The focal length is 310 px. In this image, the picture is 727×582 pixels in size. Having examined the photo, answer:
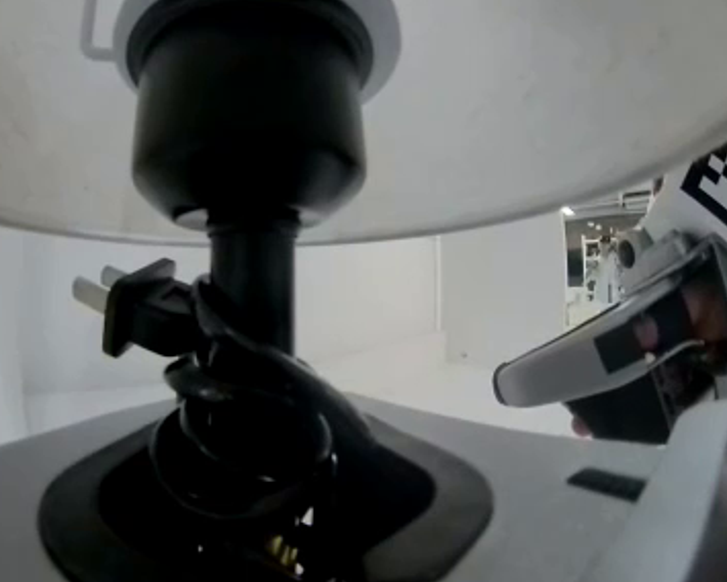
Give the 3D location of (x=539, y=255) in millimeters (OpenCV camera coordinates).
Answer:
(310, -55, 540)

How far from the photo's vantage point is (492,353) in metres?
0.60

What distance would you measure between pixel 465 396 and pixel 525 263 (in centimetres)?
25.5

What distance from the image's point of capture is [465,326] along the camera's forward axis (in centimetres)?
63.3

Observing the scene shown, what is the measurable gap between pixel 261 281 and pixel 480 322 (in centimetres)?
59.4

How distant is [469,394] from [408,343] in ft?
0.46

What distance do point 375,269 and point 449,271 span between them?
0.20m

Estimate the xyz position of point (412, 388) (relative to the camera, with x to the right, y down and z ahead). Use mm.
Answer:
(82, 156, 512)

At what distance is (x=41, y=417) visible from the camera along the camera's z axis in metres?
0.17

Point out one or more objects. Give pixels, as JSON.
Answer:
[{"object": "black cord", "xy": [242, 423]}]

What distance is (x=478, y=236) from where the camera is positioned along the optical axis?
602 mm

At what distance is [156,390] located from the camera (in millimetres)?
260

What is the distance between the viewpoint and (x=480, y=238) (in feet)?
1.96

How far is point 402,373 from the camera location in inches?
21.97

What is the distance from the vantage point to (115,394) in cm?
22.9

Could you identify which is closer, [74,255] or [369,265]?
[74,255]
